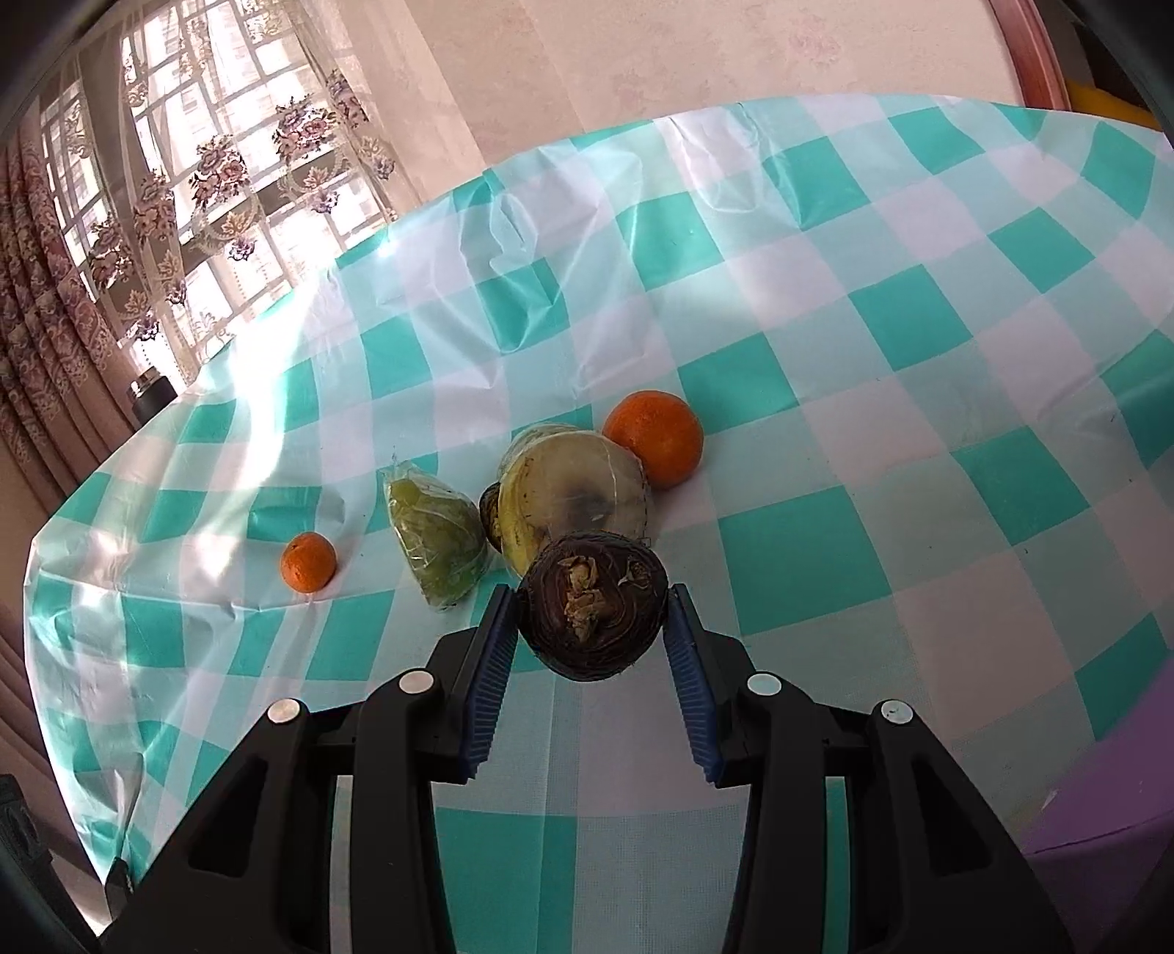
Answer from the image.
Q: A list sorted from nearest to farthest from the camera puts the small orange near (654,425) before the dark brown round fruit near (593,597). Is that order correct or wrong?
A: wrong
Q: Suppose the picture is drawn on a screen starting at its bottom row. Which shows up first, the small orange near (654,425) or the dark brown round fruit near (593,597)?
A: the dark brown round fruit
